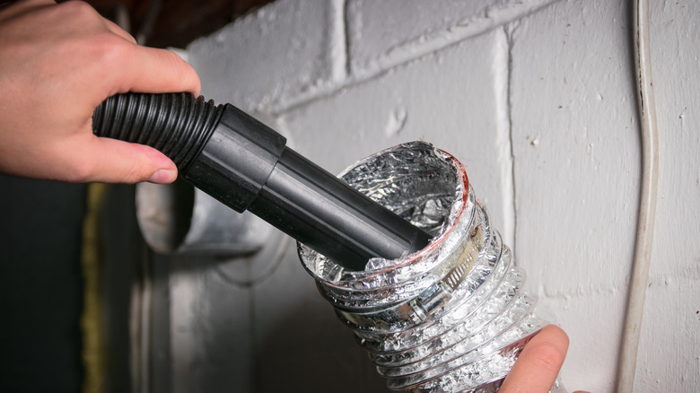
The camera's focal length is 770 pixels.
I want the one farther from the camera, the surface at (x=441, y=327) or the surface at (x=433, y=198).

The surface at (x=433, y=198).

Tell me the distance from the viewpoint to the ribbed hose section seen at (x=159, y=122). I need it in cm.

52.9 cm.

Figure out whether the surface at (x=74, y=85) or the surface at (x=465, y=100) is nearer the camera.

The surface at (x=74, y=85).

Camera-to-vacuum hose seen at (x=259, y=176) range (cm)?

55.0 cm.

Straight-line distance, the ribbed hose section seen at (x=159, y=122) to the vacuum hose seen at (x=259, y=176) (cm)?

7.8 cm.

I'd like to know the distance between the surface at (x=74, y=85) and the surface at (x=433, y=198). I need it in cm.

33.3 cm.

